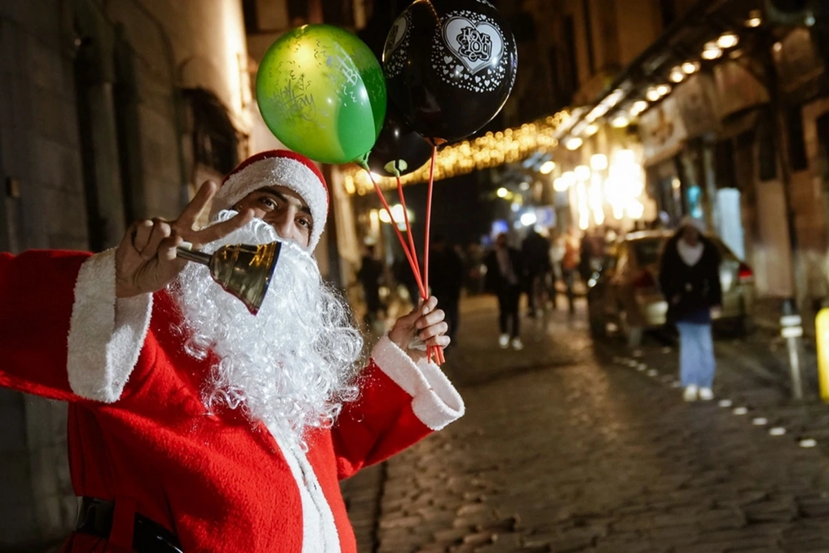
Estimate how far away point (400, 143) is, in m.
3.102
